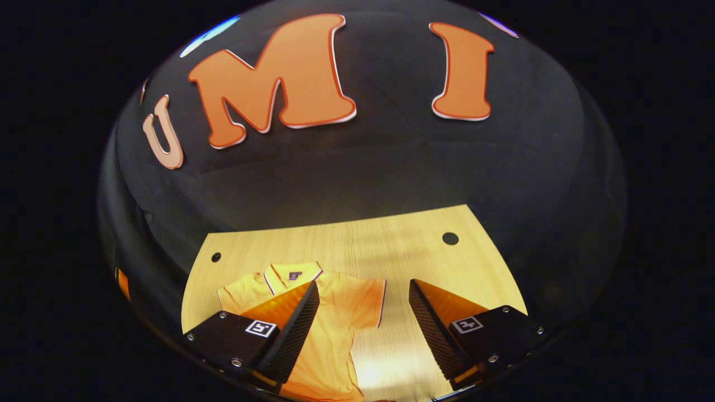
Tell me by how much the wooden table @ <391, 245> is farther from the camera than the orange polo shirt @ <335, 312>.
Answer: 15.0 centimeters
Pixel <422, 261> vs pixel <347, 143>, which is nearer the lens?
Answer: Pixel <347, 143>
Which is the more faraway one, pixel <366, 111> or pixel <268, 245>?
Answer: Pixel <268, 245>
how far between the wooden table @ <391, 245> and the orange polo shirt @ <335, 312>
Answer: 26.9 centimeters
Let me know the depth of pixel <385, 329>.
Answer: 31.0 centimeters
